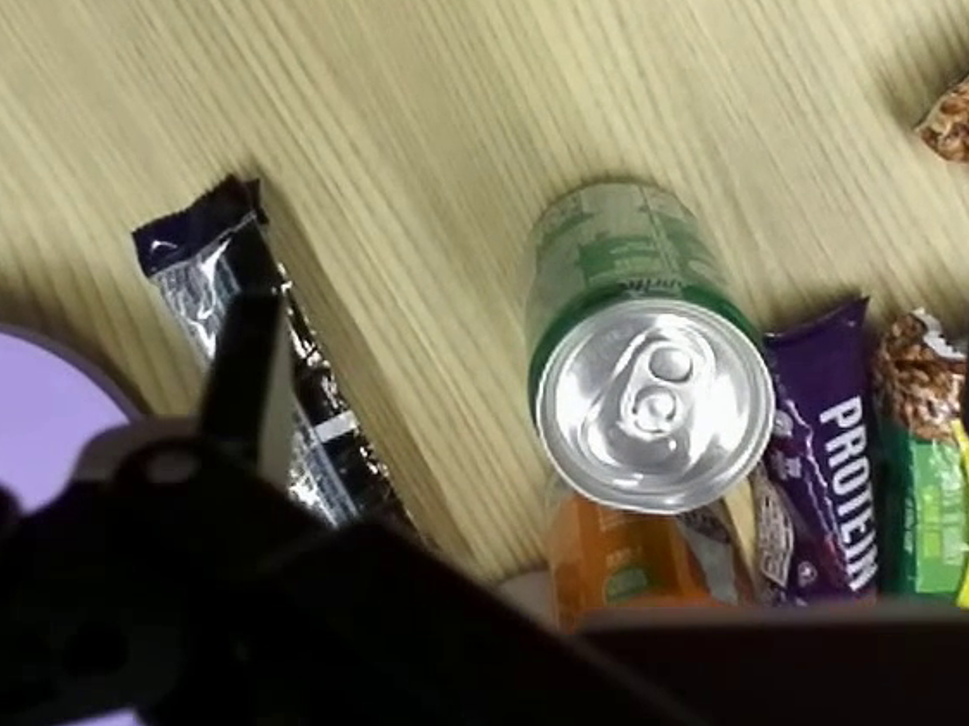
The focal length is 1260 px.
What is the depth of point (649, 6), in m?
0.365
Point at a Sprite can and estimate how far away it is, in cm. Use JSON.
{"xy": [652, 394], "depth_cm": 28.8}
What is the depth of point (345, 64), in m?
0.377
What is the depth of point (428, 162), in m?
0.384
